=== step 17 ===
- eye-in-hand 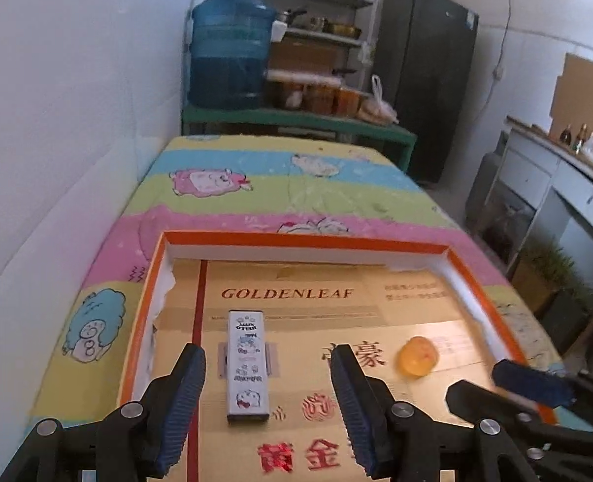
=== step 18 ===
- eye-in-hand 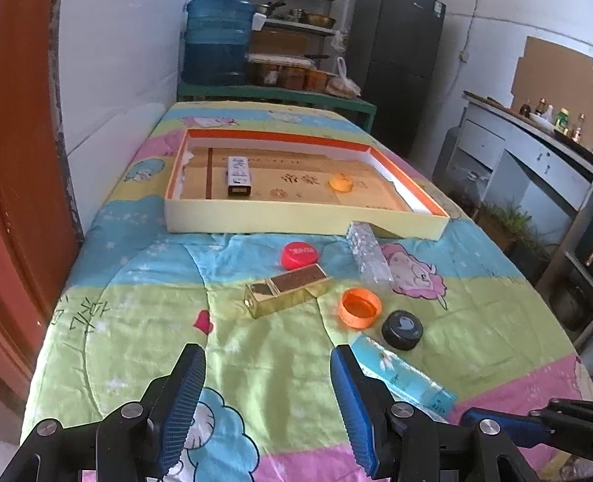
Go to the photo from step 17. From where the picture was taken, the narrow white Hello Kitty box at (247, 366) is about 17.5 centimeters away.
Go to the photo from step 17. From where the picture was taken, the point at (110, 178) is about 30.9 centimeters away.
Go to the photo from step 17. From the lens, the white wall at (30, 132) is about 14.0 centimeters away.
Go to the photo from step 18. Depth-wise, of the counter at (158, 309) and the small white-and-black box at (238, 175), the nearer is the counter.
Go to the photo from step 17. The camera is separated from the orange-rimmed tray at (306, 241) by 28.2 centimeters.
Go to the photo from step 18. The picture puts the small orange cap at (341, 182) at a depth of 37.6 centimeters.
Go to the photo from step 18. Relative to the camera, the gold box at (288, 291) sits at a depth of 20.5 centimeters.
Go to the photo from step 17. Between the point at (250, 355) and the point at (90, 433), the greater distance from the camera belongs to the point at (250, 355).
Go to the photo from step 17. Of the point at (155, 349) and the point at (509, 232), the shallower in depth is the point at (155, 349).
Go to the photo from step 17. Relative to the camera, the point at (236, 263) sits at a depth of 27.8 centimeters.
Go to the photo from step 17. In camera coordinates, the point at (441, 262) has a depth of 31.7 centimeters.
